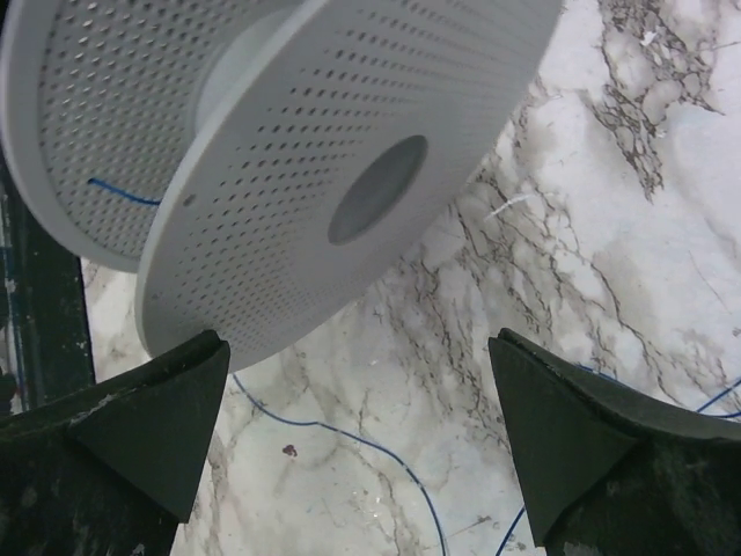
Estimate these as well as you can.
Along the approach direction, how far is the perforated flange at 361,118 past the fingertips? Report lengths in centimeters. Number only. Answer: 2.7
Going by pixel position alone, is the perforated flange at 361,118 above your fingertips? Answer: yes
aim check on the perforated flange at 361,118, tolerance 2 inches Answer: no
